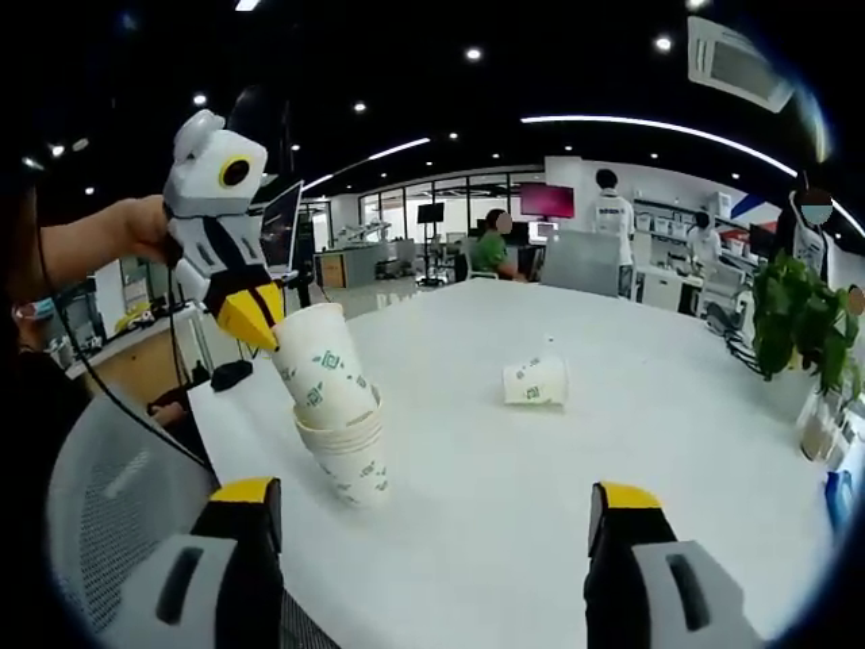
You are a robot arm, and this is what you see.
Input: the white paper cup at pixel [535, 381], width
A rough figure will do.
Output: Around 6 centimeters, I'd say.
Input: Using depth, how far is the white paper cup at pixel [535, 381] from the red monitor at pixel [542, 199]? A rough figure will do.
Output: Roughly 296 centimeters in a straight line.
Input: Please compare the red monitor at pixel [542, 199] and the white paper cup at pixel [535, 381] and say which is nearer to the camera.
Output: the white paper cup
